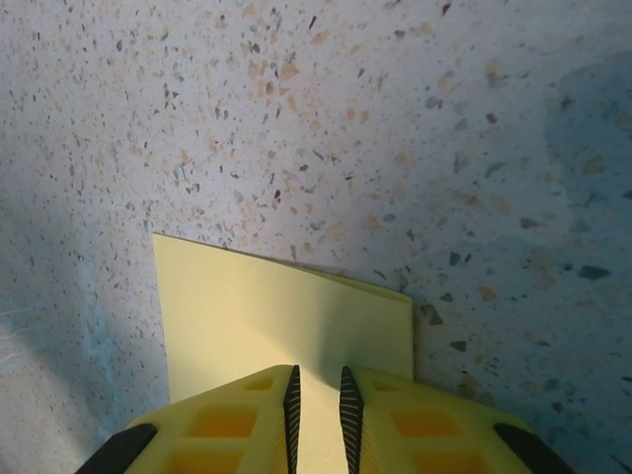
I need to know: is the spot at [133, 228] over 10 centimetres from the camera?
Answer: yes
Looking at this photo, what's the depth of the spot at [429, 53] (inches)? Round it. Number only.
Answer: 3
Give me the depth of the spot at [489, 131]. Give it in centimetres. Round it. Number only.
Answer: 6
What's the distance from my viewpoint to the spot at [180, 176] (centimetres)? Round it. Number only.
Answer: 12
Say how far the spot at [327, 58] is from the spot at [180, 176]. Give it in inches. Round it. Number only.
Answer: 2
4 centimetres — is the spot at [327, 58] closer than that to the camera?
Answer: no
